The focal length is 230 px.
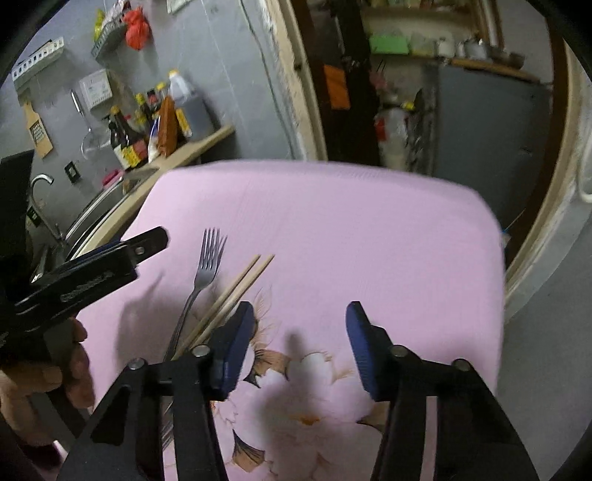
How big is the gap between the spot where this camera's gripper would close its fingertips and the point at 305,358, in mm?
41

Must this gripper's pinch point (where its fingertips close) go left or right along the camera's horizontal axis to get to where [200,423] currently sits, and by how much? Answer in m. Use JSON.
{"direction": "left", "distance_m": 0.027}

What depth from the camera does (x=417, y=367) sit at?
0.214 feet

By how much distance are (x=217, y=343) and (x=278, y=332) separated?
0.085 m

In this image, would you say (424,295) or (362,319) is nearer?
(362,319)

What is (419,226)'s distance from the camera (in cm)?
18.3

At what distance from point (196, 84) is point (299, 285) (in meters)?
0.716

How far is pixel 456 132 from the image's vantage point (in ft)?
1.950

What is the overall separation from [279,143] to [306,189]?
0.424 m

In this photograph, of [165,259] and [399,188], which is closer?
[399,188]

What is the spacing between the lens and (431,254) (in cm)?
16.4

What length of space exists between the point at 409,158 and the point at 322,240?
1398 mm

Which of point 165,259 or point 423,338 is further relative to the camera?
point 165,259

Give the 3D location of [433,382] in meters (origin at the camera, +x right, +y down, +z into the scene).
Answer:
(0.047, 0.046, 0.059)

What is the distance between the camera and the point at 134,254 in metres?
0.122

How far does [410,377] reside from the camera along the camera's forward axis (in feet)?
0.199

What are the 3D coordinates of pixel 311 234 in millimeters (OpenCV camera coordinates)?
(13, -14, 215)

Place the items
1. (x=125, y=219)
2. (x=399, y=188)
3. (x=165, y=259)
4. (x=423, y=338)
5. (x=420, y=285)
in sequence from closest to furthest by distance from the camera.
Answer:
(x=423, y=338) → (x=420, y=285) → (x=399, y=188) → (x=165, y=259) → (x=125, y=219)

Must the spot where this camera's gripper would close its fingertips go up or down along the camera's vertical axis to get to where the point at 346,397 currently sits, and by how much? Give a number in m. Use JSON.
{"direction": "down", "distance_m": 0.056}

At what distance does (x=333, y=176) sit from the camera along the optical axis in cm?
24.9

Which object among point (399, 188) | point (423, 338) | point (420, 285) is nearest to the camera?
point (423, 338)

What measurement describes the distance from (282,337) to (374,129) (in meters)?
1.394

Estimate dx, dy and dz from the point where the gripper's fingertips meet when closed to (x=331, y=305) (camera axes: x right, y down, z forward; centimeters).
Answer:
(2.4, 0.6, 3.7)

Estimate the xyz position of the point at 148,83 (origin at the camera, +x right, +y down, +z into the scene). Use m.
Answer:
(-0.584, -0.651, 0.561)

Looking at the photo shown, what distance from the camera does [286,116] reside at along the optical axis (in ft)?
1.712

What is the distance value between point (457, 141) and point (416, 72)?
101.4 cm

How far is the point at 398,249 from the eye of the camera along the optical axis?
0.582 ft
